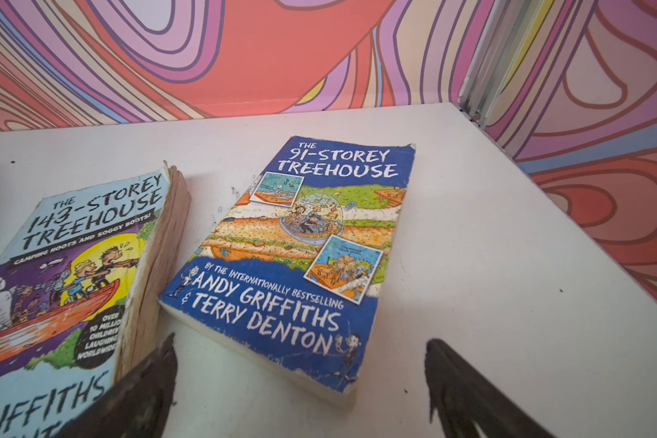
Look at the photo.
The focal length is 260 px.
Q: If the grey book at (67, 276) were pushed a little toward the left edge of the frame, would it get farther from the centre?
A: Yes
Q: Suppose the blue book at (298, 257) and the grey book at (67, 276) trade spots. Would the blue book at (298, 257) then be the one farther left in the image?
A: Yes
